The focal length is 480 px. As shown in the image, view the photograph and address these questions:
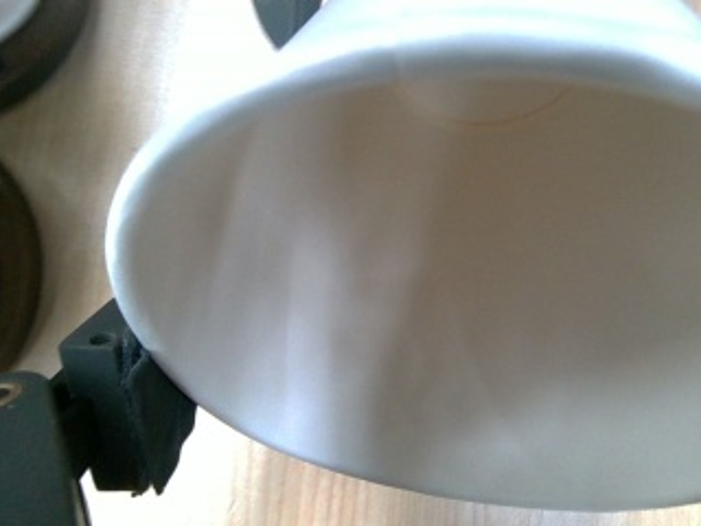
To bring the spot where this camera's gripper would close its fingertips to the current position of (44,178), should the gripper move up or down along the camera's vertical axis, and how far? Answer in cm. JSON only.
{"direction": "up", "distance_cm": 3.0}

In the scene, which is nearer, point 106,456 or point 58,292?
point 106,456

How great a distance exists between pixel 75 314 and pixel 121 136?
62 mm

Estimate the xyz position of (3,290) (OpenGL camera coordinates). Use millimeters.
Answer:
(-105, -8, -150)

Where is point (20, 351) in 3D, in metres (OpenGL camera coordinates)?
(-0.106, -0.029, -0.158)

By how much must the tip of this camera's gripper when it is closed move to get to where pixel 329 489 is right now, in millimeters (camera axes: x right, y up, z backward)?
(-23, -76, -52)

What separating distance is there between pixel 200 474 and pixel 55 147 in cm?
12.0

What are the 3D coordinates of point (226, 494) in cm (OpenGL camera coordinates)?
(-4.1, -7.7, -16.1)

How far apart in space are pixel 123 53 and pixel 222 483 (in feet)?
0.496

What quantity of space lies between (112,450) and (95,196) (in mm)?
123

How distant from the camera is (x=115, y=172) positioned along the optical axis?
16.6 centimetres

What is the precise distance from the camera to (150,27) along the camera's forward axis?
0.171 m

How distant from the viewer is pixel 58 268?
16.3 cm

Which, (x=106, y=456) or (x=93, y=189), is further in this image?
(x=93, y=189)

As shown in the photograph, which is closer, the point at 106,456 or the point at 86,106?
the point at 106,456

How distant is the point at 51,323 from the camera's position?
0.161 m

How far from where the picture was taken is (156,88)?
169 millimetres

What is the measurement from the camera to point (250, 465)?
16.2cm

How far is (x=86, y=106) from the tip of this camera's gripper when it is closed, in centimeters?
13.3

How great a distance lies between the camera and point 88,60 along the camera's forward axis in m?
0.169

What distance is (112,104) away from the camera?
6.62 inches

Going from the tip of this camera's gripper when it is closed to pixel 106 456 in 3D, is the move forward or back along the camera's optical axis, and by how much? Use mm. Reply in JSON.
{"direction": "back", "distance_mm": 45}

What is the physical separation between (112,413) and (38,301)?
119mm

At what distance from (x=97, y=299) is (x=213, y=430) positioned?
2.30 inches

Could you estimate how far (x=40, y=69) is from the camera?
0.161 m
